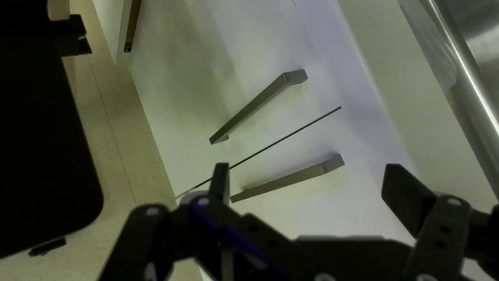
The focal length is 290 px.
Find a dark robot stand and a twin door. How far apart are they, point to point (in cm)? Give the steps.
Dark robot stand: pixel (42, 156), depth ≈ 21.2 cm
Twin door: pixel (183, 109), depth ≈ 65.6 cm
Gap across the image ≈ 8.6 cm
Depth gap = 65.6 - 21.2 = 44.4 cm
Straight-line distance = sqrt(gap across the image^2 + depth gap^2) = sqrt(8.6^2 + 44.4^2) = 45.2 cm
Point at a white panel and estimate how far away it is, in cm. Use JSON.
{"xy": [111, 23], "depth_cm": 87.3}
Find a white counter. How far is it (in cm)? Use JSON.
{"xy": [374, 50], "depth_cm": 25.0}
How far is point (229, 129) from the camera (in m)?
0.434
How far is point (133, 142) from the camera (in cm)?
100.8
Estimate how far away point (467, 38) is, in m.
0.395
